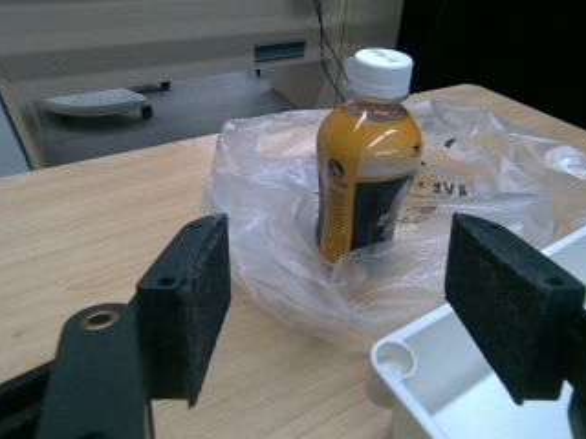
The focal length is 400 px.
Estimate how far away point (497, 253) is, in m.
0.08
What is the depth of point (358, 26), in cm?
160.3
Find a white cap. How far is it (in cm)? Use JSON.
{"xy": [378, 70], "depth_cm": 19.0}
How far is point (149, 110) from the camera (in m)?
1.85
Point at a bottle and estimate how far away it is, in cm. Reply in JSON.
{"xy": [368, 141], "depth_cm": 20.2}
